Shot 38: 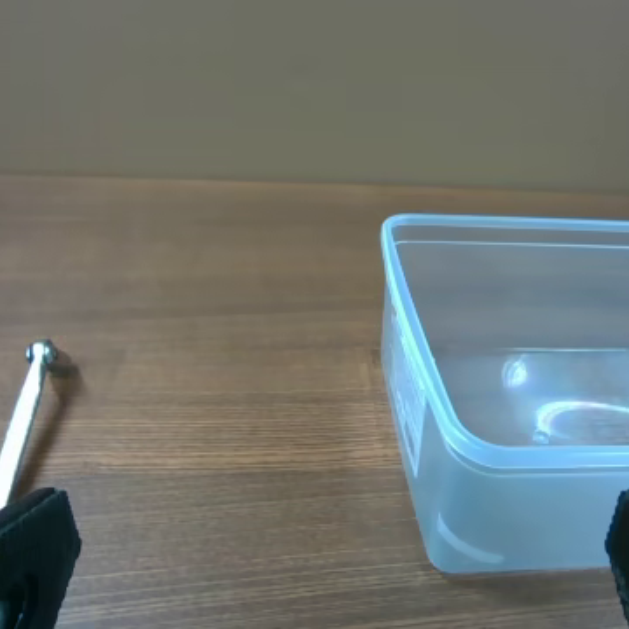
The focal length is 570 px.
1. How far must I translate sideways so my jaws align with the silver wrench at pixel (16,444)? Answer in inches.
Just about 6.6 inches left.
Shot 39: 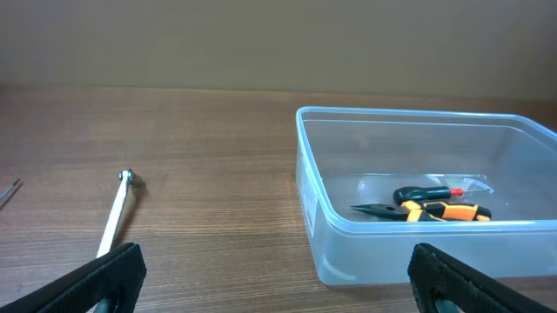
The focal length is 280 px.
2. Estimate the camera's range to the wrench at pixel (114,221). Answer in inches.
Its depth is about 11.3 inches.
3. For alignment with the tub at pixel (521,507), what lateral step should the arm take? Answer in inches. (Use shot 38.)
That's 2.7 inches right.
